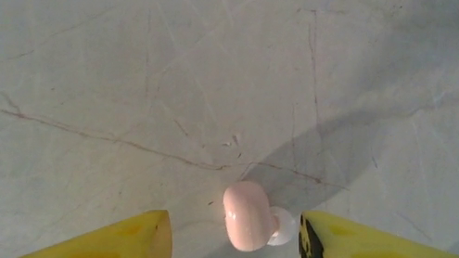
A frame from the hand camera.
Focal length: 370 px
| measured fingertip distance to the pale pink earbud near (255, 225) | 2.1 centimeters |
